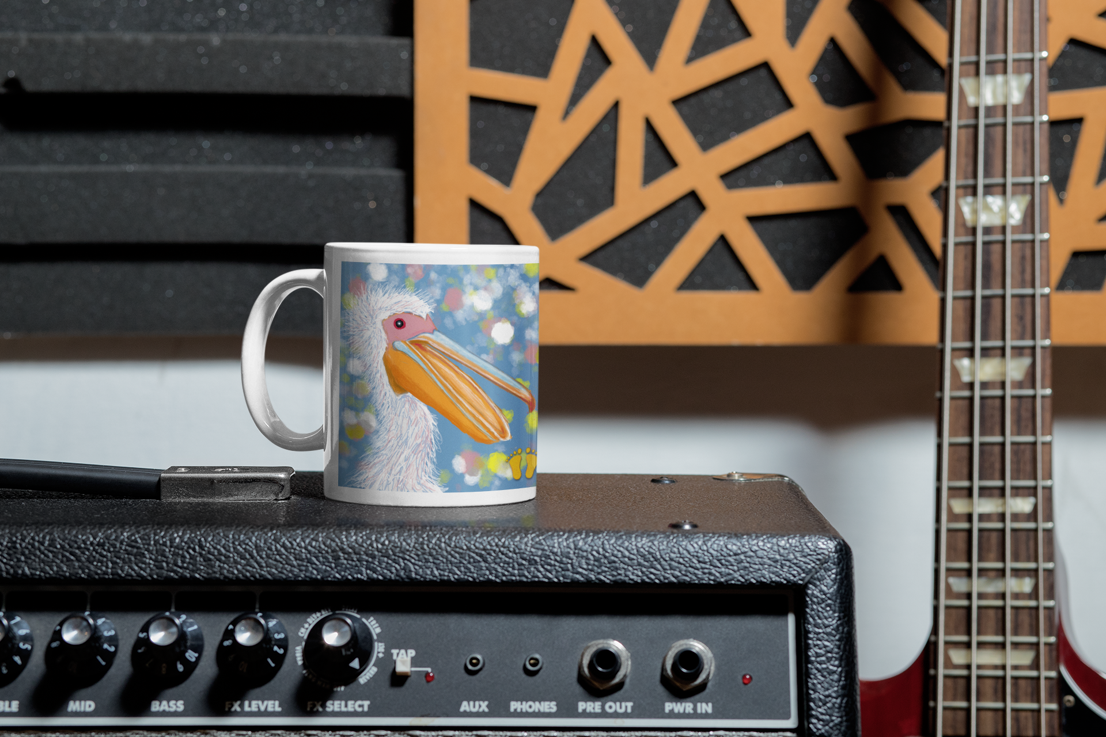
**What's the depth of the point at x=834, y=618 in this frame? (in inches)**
The camera is 19.9 inches from the point at x=834, y=618.

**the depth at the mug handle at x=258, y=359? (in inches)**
That's 22.7 inches.

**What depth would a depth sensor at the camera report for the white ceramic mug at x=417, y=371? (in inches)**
I'd say 21.1 inches.

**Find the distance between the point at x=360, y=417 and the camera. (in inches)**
Close to 21.5 inches.

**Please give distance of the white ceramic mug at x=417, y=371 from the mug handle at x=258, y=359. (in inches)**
I'd say 3.1 inches.

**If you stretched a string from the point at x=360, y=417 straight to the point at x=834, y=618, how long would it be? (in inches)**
Best guess: 7.4 inches.

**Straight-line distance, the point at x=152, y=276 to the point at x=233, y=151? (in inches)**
Just about 3.2 inches.

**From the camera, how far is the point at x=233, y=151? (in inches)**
30.7 inches, roughly.

